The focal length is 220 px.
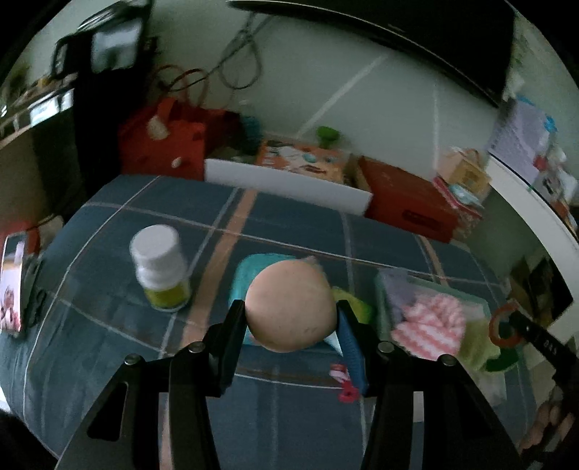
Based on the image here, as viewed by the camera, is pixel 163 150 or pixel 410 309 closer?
pixel 410 309

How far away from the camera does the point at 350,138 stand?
69.2 cm

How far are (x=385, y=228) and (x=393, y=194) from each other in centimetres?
13.8

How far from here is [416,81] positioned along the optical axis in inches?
19.70

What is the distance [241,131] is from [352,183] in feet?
1.29

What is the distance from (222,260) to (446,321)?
1.056 feet

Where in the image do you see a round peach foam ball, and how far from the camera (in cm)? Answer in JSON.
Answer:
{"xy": [290, 306], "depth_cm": 10.6}

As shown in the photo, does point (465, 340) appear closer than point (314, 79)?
Yes

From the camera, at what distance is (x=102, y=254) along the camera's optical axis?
25.9 cm

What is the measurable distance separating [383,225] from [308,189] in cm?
19.2

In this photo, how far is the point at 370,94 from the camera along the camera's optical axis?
574mm

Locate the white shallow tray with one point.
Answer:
(478, 307)

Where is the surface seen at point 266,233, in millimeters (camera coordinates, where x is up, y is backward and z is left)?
(25, -373, 37)

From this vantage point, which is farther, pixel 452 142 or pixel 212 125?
pixel 452 142

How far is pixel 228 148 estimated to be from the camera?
0.54 m

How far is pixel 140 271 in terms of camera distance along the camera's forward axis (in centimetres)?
19.3

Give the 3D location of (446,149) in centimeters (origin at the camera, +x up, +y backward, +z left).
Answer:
(38.9, -64.3, -62.0)

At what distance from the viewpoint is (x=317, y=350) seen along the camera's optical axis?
24.7 cm

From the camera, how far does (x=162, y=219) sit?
341 millimetres
